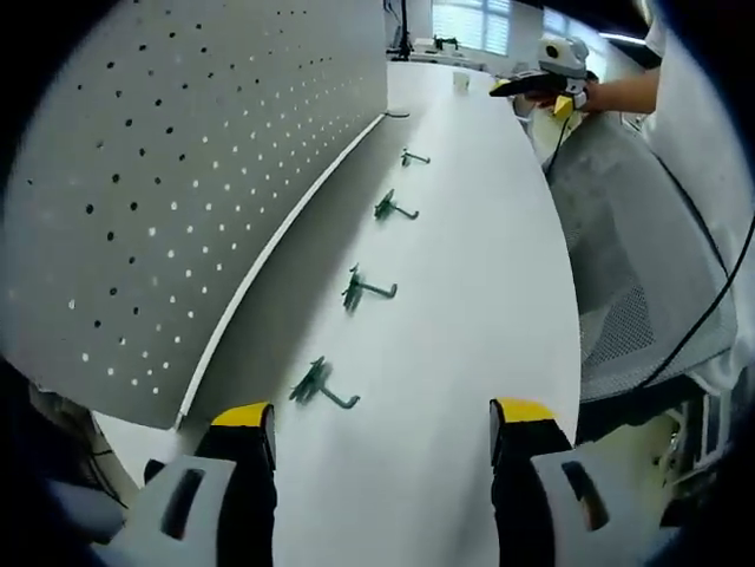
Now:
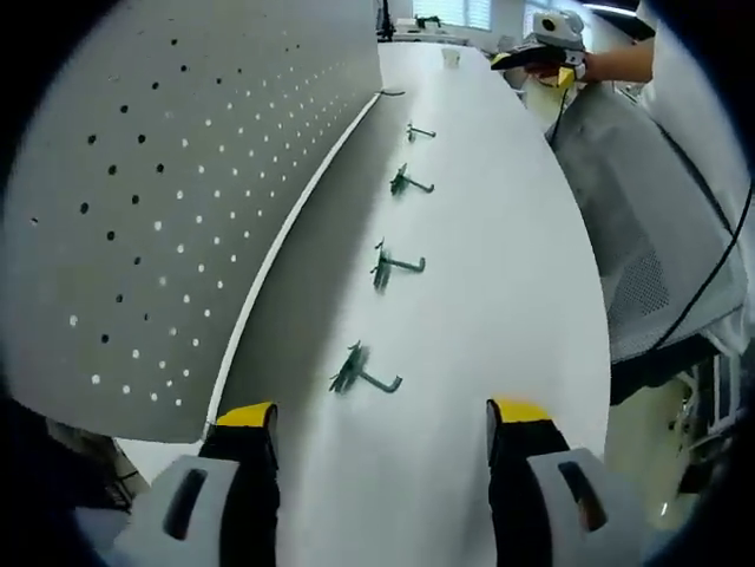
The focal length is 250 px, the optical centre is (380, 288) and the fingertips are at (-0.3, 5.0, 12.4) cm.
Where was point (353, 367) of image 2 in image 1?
[314, 381]
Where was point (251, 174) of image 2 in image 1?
[243, 190]
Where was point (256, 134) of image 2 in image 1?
[250, 152]
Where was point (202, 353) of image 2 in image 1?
[182, 350]
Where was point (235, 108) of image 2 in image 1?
[231, 126]
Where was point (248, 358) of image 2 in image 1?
[224, 360]
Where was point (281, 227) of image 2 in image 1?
[267, 243]
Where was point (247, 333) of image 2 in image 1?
[225, 338]
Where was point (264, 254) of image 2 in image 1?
[249, 267]
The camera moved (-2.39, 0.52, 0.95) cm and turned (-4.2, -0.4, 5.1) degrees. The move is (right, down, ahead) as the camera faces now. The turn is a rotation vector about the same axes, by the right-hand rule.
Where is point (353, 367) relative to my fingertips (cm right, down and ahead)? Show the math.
In image 1: (314, 381)
Lens distortion: too large to triangulate
Depth by eye: about 18.4 cm
Right of the camera: about -2.1 cm
Down from the camera: about 6.1 cm
Offset = (right, down, depth) - fingertips = (-2.1, 6.1, 18.4) - (-0.3, 5.0, 12.4) = (-1.8, 1.1, 6.0) cm
If I closed now, would that point be between the fingertips? no
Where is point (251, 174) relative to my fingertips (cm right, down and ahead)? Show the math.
In image 1: (243, 190)
Lens distortion: too large to triangulate
Depth by eye: about 18.2 cm
Right of the camera: about -11.3 cm
Down from the camera: about -10.0 cm
Offset = (right, down, depth) - fingertips = (-11.3, -10.0, 18.2) - (-0.3, 5.0, 12.4) = (-11.0, -15.0, 5.8) cm
If I closed now, would that point be between the fingertips? no
